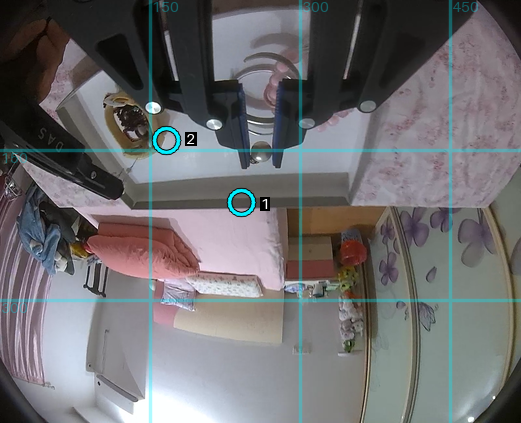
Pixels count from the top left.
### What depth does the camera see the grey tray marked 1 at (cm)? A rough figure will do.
Estimated at 25 centimetres.

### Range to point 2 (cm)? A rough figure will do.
I'd estimate 20 centimetres.

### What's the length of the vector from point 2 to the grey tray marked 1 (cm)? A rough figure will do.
I get 12 centimetres.

